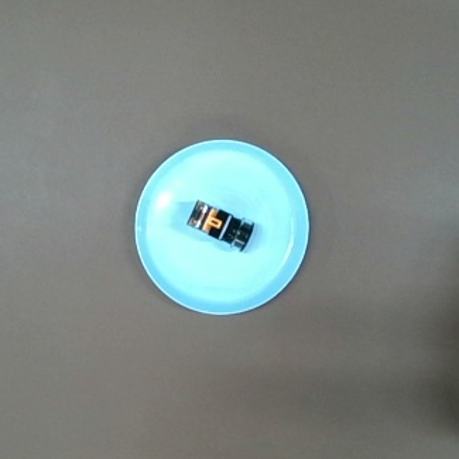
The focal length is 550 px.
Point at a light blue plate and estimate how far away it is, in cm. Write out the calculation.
Pixel: (212, 278)
Edges: (222, 140), (222, 314)
Size in the image = 314 - 140 = 174 px
True size: about 18.5 cm
Distance from the camera = focal length * true size / size in the image = 550 * 18.5 / 174 = 58.5 cm
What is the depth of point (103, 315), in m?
0.614
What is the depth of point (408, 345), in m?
0.614
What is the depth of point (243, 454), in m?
0.629
